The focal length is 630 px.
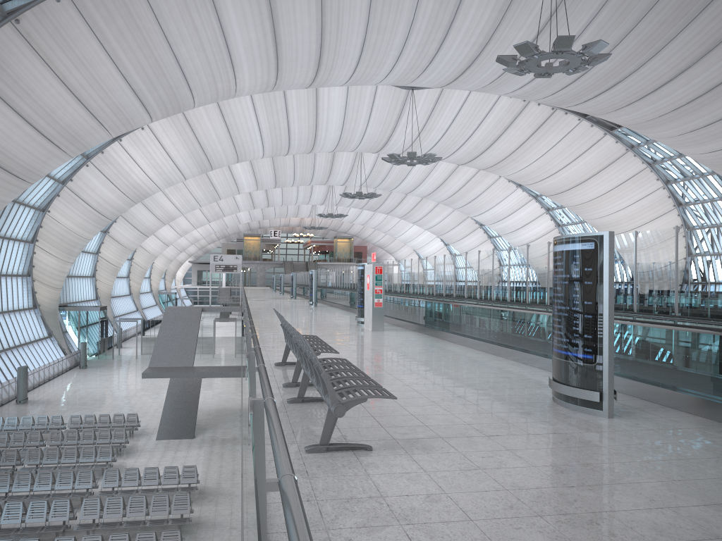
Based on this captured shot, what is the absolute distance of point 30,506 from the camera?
49.7 feet

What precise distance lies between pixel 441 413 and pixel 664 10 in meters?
26.8

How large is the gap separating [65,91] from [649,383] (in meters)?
24.4

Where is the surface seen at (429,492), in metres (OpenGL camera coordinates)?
(0.44, -1.42, -4.00)

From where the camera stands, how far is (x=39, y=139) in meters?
25.9

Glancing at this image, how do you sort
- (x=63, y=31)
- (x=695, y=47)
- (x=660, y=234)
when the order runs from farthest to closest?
(x=695, y=47) > (x=63, y=31) > (x=660, y=234)

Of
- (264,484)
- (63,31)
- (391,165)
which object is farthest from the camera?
(391,165)

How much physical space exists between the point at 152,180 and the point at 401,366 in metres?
38.7

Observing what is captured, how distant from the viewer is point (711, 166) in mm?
37842

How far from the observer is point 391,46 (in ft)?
93.2

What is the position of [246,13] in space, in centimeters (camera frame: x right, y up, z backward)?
(-451, 1011, -2461)

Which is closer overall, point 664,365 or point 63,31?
point 664,365

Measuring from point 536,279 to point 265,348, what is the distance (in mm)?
5948

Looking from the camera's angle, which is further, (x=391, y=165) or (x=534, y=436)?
(x=391, y=165)

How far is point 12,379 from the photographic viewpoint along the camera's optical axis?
32569 mm

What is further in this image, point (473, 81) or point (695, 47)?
point (473, 81)

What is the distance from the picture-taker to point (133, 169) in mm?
42332

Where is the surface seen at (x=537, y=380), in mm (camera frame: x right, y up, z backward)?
(2437, -1523, -8628)

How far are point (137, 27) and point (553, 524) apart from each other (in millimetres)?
24543

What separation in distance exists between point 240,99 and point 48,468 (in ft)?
89.4

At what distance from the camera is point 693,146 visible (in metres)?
35.8

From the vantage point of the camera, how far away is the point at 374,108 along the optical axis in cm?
4355

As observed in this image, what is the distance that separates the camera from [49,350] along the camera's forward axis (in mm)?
42644
